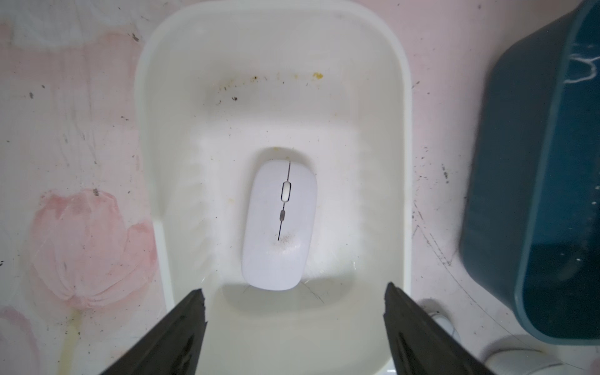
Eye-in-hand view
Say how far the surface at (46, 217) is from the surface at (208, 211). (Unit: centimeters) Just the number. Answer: 14.0
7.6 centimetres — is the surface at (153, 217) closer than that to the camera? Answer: no
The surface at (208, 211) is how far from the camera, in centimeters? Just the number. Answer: 19.0
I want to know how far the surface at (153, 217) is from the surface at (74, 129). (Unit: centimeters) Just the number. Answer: 13.0
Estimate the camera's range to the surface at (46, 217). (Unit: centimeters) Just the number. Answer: 18.4
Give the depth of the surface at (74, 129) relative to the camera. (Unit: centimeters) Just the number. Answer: 17.7
